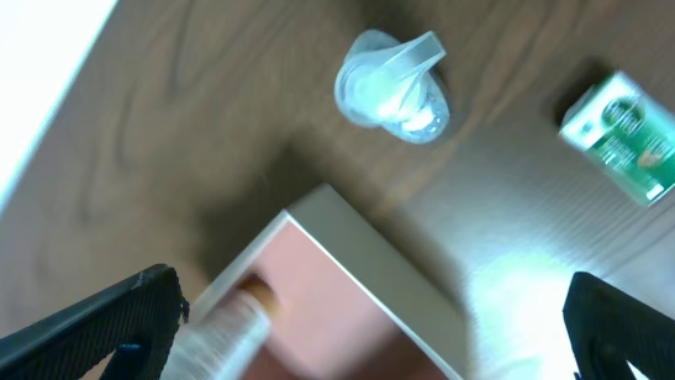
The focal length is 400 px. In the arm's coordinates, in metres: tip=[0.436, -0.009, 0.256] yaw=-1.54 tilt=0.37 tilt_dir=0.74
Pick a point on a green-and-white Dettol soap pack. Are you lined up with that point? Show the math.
Green-and-white Dettol soap pack: at (631, 135)
Spot straight below the gripper: (442, 151)
Error right in the picture ≈ 0.137 m
Error up in the picture ≈ 0.022 m
Picture right, in the arm's axes = (cos(yaw), sin(yaw)) = (cos(-1.54), sin(-1.54)) = (0.031, -1.000)
Picture up, in the arm's axes = (-sin(yaw), cos(yaw)) = (1.000, 0.031)
Move = error right × picture right + error up × picture up = 0.137 × (0.031, -1.000) + 0.022 × (1.000, 0.031) = (0.026, -0.136) m
Target = tip + move = (0.436, -0.009) + (0.026, -0.136) = (0.462, -0.145) m
Distance to move = √(0.026² + (-0.136)²) = 0.138 m
Lined up (within 0.02 m)? 0.138 ≥ 0.02, so no
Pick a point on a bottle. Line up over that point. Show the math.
Bottle: at (389, 94)
Spot straight below the gripper: (442, 151)
Error right in the picture ≈ -0.016 m
Error up in the picture ≈ 0.050 m
Picture right, in the arm's axes = (cos(yaw), sin(yaw)) = (cos(-1.54), sin(-1.54)) = (0.031, -1.000)
Picture up, in the arm's axes = (-sin(yaw), cos(yaw)) = (1.000, 0.031)
Move = error right × picture right + error up × picture up = -0.016 × (0.031, -1.000) + 0.050 × (1.000, 0.031) = (0.050, 0.018) m
Target = tip + move = (0.436, -0.009) + (0.050, 0.018) = (0.486, 0.009) m
Distance to move = √(0.050² + 0.018²) = 0.053 m
Already lined up (within 0.02 m)? 0.053 ≥ 0.02, so no
